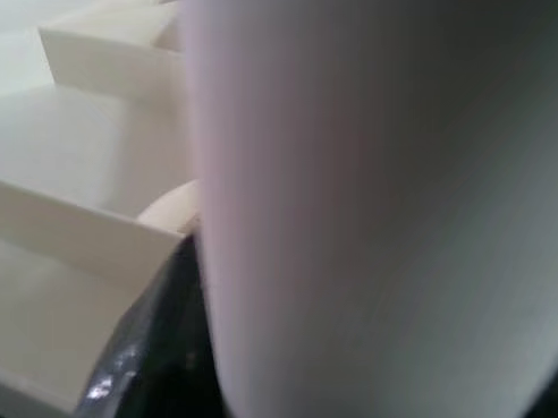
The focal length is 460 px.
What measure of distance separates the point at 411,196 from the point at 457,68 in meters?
0.01

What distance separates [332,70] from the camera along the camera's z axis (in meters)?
0.05

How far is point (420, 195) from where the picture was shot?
0.05 meters

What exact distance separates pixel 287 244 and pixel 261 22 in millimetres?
26

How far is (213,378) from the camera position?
62 mm

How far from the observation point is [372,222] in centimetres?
5.1

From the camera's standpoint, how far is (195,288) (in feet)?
0.21

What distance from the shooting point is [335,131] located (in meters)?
0.05

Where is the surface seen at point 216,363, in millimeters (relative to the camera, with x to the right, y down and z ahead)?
(-8, 20, 62)

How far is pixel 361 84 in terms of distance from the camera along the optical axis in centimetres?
4.6

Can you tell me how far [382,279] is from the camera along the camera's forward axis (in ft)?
0.18

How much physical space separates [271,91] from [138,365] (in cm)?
3.8

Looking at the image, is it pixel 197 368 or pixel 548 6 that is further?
pixel 197 368

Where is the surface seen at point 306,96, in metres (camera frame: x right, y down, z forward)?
(0.003, -0.012, 0.050)

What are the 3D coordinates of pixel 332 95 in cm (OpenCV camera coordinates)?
(0.6, -1.2, 4.8)

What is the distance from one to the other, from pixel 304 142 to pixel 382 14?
0.02 m

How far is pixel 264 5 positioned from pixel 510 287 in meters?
0.04

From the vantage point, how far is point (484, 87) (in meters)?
0.04

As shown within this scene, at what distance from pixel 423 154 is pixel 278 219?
0.063 feet
